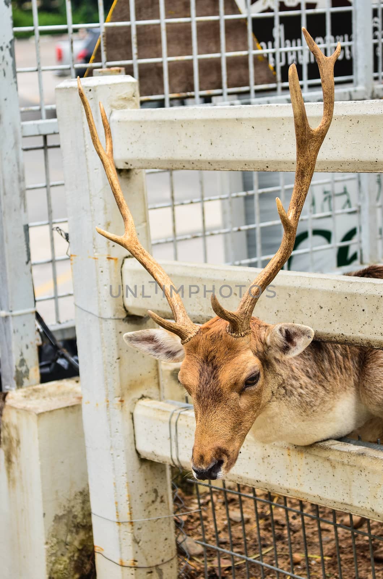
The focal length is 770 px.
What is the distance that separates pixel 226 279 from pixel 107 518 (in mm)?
1400

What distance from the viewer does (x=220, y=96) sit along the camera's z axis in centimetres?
543

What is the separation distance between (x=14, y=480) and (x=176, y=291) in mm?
1811

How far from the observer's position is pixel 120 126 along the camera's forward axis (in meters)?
3.34

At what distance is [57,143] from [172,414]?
2.04 metres

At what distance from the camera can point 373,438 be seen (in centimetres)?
348

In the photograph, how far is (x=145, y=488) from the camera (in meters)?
3.65

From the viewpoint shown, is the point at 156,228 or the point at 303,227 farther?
the point at 156,228

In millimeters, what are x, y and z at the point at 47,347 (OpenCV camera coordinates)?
(-831, 336, 4473)

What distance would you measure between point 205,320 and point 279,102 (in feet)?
8.61

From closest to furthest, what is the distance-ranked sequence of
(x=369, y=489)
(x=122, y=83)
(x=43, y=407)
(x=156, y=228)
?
(x=369, y=489) → (x=122, y=83) → (x=43, y=407) → (x=156, y=228)

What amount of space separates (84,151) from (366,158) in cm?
140

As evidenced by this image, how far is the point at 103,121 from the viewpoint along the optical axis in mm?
3217

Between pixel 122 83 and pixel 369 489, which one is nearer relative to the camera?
pixel 369 489

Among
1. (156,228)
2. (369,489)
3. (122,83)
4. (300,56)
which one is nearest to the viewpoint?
(369,489)

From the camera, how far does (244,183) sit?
6355 millimetres

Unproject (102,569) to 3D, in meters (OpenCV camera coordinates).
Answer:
(-0.44, 1.38, 3.80)

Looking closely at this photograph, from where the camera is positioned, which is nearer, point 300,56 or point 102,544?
point 102,544

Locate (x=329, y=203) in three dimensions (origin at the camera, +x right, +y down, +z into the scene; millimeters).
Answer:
(1120, -698, 6262)

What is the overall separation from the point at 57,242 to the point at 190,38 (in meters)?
7.13

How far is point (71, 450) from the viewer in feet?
13.4

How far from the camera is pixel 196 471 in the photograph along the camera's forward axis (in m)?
2.58

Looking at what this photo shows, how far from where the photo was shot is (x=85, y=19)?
3656cm
